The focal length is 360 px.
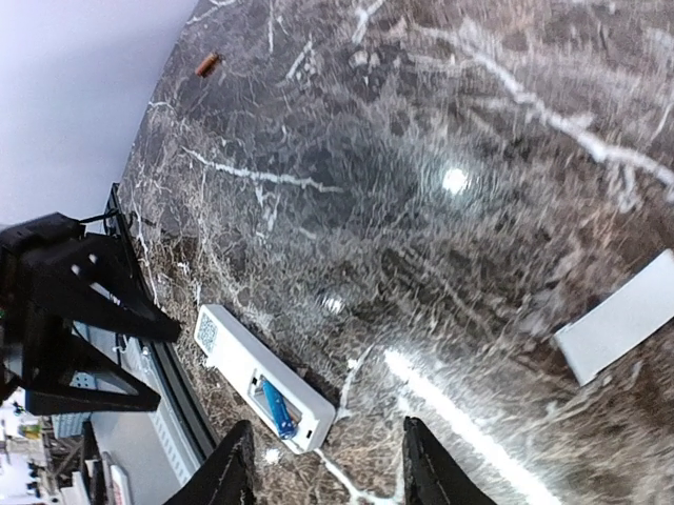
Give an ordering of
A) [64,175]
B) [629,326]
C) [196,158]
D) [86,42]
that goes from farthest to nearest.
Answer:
1. [64,175]
2. [86,42]
3. [196,158]
4. [629,326]

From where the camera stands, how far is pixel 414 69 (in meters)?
0.197

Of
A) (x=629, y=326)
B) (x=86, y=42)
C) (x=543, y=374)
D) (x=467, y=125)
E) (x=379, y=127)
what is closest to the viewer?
(x=629, y=326)

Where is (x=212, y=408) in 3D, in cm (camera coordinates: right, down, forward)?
(-10.6, 14.3, 30.0)

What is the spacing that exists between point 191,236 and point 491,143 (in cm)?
30.0

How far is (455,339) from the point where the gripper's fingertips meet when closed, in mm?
95

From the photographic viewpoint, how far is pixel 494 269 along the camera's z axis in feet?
0.511

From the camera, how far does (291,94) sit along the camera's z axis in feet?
0.905

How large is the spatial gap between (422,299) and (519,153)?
0.088 m

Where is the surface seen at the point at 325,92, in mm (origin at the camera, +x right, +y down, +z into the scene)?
(-1, -118, 247)

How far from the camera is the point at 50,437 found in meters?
1.875

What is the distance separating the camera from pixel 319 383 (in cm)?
21.9

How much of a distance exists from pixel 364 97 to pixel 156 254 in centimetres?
33.3

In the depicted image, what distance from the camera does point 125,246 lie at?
20.15 inches

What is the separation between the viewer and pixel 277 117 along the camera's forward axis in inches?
11.16

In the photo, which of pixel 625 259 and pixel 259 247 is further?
pixel 259 247

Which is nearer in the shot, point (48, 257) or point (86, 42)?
point (48, 257)

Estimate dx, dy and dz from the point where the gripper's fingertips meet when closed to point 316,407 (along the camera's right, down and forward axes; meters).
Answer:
(-0.007, 0.039, 0.105)

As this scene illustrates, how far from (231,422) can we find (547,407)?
0.246m

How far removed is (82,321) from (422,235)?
0.180m

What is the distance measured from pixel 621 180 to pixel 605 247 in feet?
0.101

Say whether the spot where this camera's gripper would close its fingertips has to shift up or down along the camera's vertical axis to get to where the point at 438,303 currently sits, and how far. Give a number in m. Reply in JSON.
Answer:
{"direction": "up", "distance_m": 0.027}

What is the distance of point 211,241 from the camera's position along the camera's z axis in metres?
0.329

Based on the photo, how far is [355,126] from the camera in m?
0.224

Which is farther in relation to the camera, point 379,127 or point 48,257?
point 379,127

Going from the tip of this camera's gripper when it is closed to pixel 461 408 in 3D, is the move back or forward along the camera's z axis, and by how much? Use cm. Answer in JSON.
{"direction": "forward", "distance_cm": 6.2}

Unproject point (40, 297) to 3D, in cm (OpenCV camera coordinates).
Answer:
(-13.7, 2.1, 13.4)
